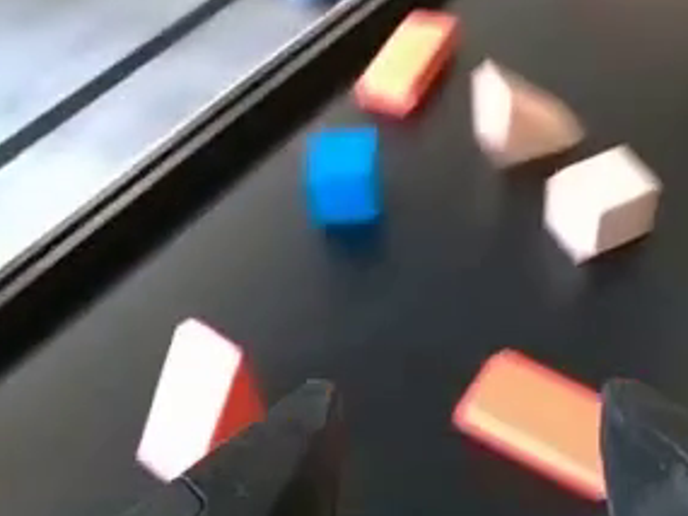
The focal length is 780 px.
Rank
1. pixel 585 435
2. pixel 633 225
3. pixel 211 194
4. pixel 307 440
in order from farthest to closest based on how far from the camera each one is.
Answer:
1. pixel 211 194
2. pixel 633 225
3. pixel 585 435
4. pixel 307 440

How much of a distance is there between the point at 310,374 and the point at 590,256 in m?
0.131

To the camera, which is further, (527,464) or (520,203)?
(520,203)

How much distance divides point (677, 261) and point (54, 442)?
270 millimetres

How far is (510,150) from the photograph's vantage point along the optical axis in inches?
14.93

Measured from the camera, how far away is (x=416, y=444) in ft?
0.964

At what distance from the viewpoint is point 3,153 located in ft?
5.991

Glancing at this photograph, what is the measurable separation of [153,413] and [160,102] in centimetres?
163.9

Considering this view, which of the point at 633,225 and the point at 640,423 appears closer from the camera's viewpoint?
the point at 640,423

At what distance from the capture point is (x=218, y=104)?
41.8 cm

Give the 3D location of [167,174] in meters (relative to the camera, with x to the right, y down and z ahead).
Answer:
(-0.085, -0.040, 0.391)

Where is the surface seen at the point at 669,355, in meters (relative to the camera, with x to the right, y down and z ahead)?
(0.129, 0.039, 0.299)

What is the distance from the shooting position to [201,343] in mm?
292

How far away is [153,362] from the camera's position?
0.340 metres

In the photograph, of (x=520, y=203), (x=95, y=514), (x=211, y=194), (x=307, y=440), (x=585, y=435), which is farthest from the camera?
(x=211, y=194)

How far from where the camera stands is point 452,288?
0.338 meters

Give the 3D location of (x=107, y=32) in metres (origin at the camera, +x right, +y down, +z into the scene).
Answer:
(-0.599, -0.576, 2.074)

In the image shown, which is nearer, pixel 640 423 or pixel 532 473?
pixel 640 423

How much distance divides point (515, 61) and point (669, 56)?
83 mm

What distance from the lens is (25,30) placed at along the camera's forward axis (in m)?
2.142

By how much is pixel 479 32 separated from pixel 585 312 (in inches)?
7.93

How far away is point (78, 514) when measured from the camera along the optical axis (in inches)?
11.84

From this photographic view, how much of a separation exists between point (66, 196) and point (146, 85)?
36.7 cm
